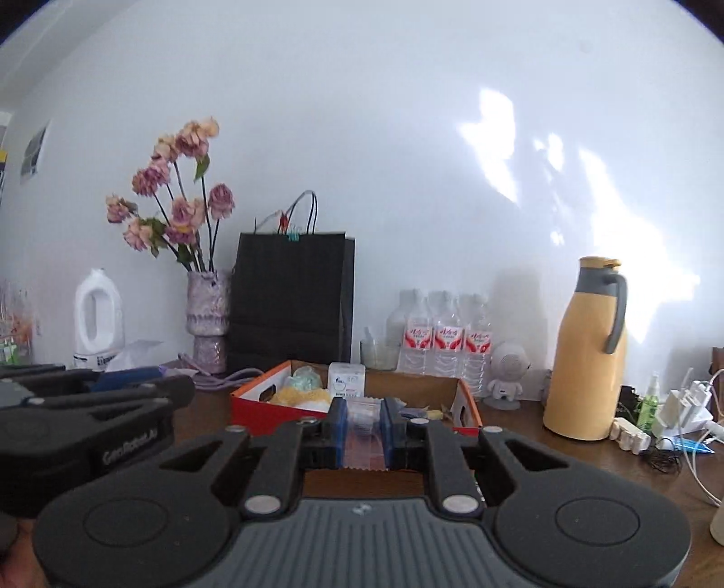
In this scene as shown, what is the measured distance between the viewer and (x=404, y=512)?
0.180 feet

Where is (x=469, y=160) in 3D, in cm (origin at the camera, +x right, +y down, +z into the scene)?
(23.5, -36.8, 66.1)

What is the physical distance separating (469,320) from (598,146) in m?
0.561

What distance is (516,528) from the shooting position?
4.7cm

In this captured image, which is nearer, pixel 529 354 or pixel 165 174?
pixel 165 174

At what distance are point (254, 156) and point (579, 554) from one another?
913mm

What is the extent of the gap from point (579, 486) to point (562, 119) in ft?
2.880

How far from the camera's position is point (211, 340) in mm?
718

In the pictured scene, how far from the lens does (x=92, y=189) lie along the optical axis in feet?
2.901

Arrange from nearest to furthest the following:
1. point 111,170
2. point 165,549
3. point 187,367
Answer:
1. point 165,549
2. point 187,367
3. point 111,170

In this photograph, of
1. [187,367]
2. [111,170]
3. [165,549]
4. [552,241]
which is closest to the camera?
[165,549]

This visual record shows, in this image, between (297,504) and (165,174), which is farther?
(165,174)

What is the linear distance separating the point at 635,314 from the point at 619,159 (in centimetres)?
38.7

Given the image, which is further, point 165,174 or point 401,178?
point 401,178

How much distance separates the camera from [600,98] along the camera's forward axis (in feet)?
1.829

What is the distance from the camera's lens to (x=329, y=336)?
644mm

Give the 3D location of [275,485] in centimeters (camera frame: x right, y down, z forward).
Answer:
(-1.8, 3.3, 6.3)

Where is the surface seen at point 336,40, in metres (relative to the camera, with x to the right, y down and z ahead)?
(-0.074, -0.779, 0.674)

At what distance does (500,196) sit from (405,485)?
610 mm

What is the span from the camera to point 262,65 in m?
0.719

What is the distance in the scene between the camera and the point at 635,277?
607 millimetres

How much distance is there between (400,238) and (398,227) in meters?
0.025

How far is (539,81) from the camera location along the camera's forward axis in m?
0.591
